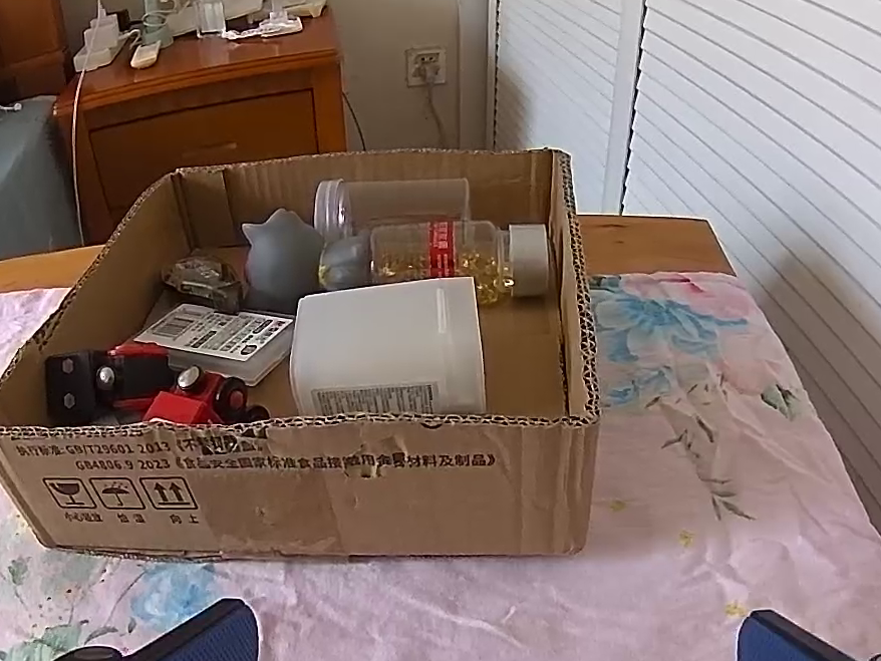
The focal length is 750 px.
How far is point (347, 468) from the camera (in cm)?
26.1
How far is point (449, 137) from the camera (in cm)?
158.3
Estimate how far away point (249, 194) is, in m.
0.44
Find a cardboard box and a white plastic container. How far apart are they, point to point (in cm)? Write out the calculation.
Cardboard box: at (506, 480), depth ≈ 26.6 cm
White plastic container: at (388, 350), depth ≈ 31.2 cm
Offset across the image ≈ 7.1 cm
Depth offset = 31.2 - 26.6 = 4.6 cm
Distance = √(offset across the image² + depth offset²) = √(7.1² + 4.6²) = 8.5 cm
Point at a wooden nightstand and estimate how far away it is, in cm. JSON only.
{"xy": [216, 100], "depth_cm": 102.2}
